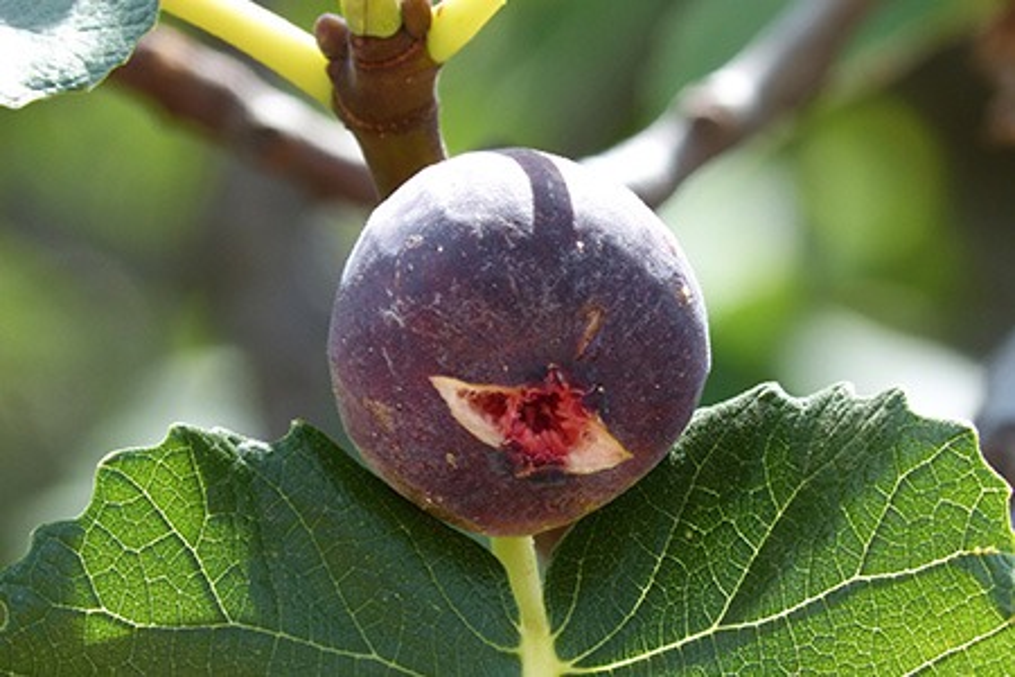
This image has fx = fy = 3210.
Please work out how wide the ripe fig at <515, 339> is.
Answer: ~4.5 centimeters.
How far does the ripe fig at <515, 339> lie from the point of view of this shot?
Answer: ~37.3 centimeters.
